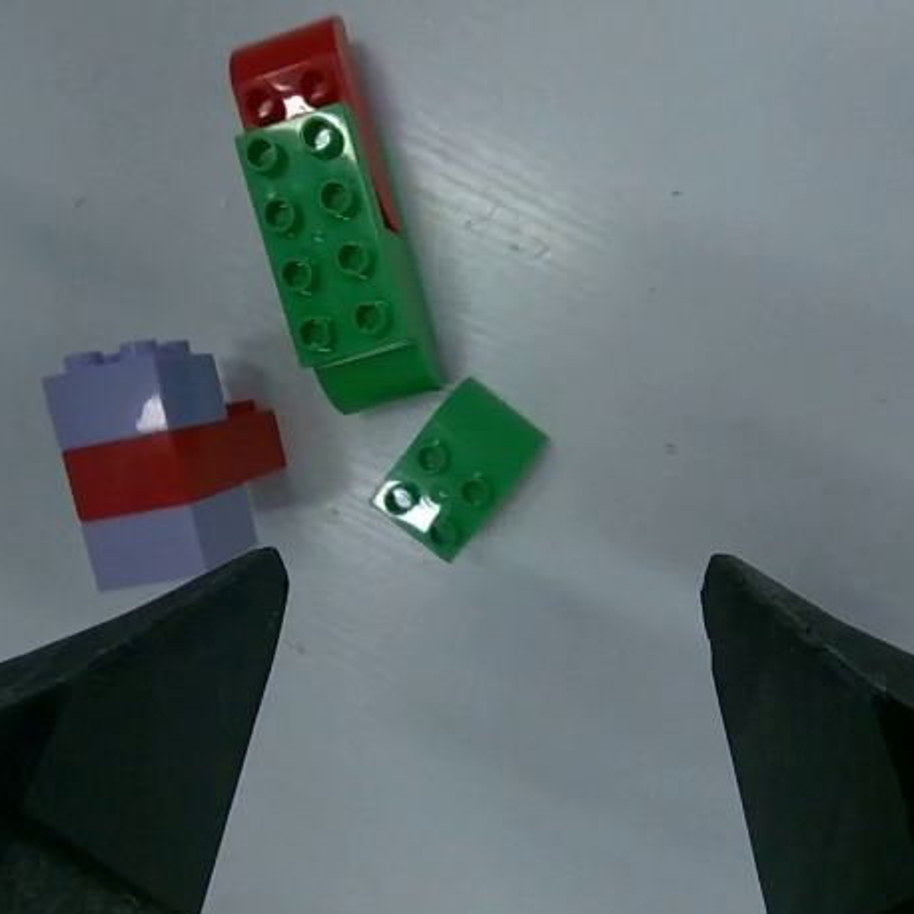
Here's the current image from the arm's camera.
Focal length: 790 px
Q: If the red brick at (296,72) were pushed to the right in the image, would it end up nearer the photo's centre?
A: yes
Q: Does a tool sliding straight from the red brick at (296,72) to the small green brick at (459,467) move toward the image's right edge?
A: yes
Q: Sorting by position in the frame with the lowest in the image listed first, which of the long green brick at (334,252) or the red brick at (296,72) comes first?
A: the long green brick
